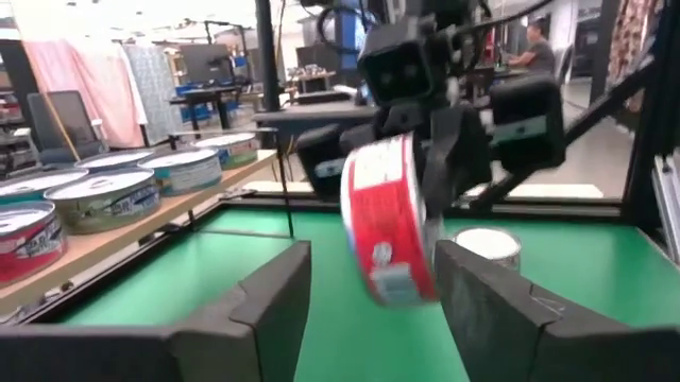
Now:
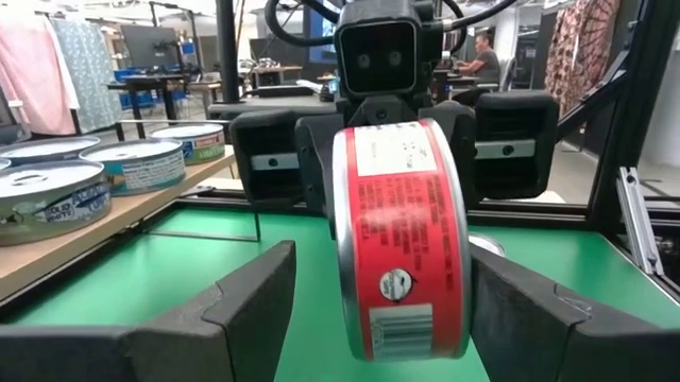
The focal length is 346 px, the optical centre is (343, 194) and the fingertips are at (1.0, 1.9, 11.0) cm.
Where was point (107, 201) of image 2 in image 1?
[157, 199]
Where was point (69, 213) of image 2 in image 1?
[128, 209]
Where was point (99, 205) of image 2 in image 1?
[150, 202]
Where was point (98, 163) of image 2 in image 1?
[150, 170]
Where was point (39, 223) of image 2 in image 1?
[107, 216]
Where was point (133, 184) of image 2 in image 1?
[178, 185]
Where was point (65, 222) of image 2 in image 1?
[125, 216]
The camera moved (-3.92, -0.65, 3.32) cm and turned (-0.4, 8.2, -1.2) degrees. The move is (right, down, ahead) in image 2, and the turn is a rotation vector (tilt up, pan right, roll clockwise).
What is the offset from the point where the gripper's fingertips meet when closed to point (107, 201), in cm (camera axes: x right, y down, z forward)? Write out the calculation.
Match in image 1: (157, 199)
Lens distortion: small
Corrected for the turn = (157, 199) rotated by (0.4, -8.2, 1.2) degrees = (87, 192)
Disparity in x = 87 − 107 = -20 px
Pixels from centre = 87 − 343 = -256 px
Depth = (focal length × move right − pixels from centre × move ahead) ÷ disparity = (346 × (-3.92) − (-256) × 3.32) ÷ (-20) = (-1356.32 − (-849.92)) ÷ (-20) = -506.4 ÷ (-20) = 25.3 cm
Right of the camera ≈ -17.5 cm
Down from the camera ≈ 0.5 cm
Offset = (right, down, depth) − fingertips = (-17.5, 0.5, 25.3) − (1.0, 1.9, 11.0) = (-18.5, -1.4, 14.3) cm
Between the fingers? no
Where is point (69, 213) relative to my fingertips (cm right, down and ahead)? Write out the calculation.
Match in image 1: (128, 209)
Lens distortion: small
Corrected for the turn = (128, 209) rotated by (0.4, -8.2, 1.2) degrees = (52, 203)
Disparity in x = 52 − 69 = -17 px
Pixels from centre = 52 − 343 = -291 px
Depth = (focal length × move right − pixels from centre × move ahead) ÷ disparity = (346 × (-3.92) − (-291) × 3.32) ÷ (-17) = (-1356.32 − (-966.12)) ÷ (-17) = -390.2 ÷ (-17) = 23.0 cm
Right of the camera ≈ -18.4 cm
Down from the camera ≈ 1.3 cm
Offset = (right, down, depth) − fingertips = (-18.4, 1.3, 23.0) − (1.0, 1.9, 11.0) = (-19.4, -0.6, 12.0) cm
Between the fingers? no
